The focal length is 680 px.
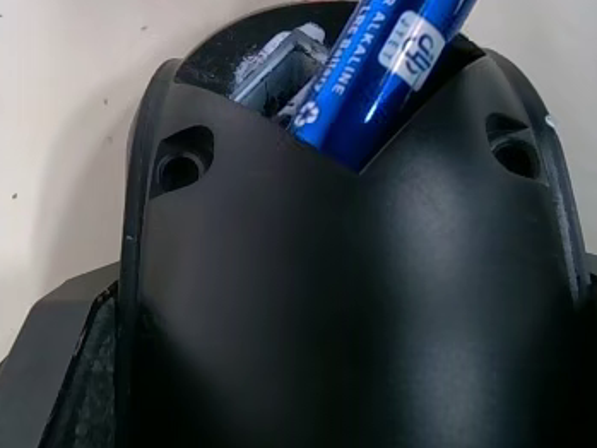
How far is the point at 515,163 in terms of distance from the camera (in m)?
0.088

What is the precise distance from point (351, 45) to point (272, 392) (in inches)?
1.74

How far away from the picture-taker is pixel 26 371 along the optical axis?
6.6 cm

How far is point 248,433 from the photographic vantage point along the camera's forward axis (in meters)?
0.072

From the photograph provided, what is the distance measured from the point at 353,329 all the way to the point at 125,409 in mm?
27

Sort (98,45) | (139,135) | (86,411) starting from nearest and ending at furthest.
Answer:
(86,411)
(139,135)
(98,45)

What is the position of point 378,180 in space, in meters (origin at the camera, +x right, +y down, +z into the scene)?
(0.010, -0.005, 0.081)

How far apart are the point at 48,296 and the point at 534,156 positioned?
63 mm

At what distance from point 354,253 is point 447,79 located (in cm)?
2.7

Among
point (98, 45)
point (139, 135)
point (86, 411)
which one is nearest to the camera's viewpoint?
point (86, 411)

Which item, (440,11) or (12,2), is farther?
(12,2)

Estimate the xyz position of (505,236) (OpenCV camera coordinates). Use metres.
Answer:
(0.025, 0.002, 0.081)

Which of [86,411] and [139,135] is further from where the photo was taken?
[139,135]

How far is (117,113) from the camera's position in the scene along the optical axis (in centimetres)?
11.1

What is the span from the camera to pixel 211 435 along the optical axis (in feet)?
0.237

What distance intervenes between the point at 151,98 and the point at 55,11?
39mm

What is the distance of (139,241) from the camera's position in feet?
0.263

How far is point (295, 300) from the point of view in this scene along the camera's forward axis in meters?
0.076

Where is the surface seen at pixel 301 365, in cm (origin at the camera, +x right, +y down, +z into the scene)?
(0.0, 1.5, 7.4)

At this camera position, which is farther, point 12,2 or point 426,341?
point 12,2

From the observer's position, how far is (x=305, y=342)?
0.074 metres

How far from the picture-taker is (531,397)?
0.247 ft

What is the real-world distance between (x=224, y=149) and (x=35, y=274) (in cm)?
4.2
